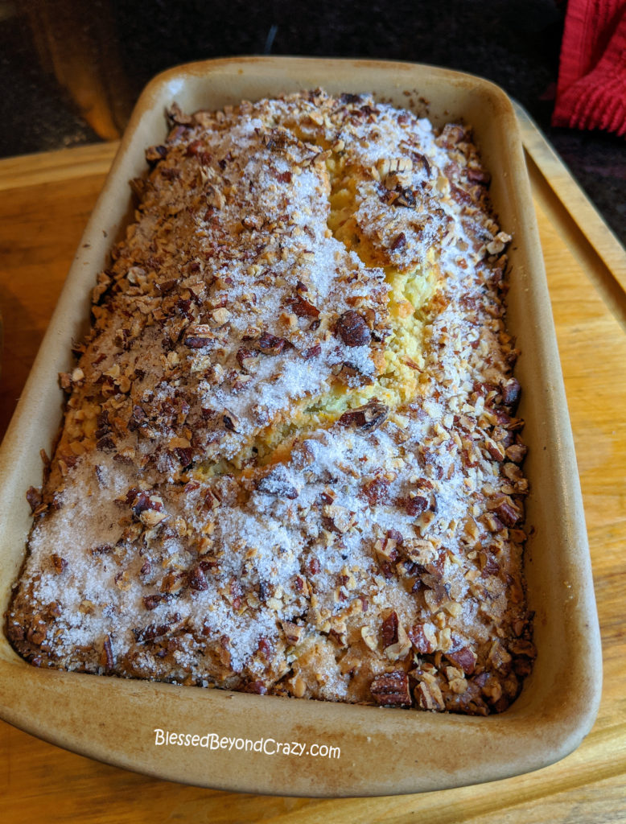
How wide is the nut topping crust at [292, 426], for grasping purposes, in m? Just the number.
0.117
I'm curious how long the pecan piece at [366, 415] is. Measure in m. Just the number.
0.013
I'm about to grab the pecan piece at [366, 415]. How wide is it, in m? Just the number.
0.006
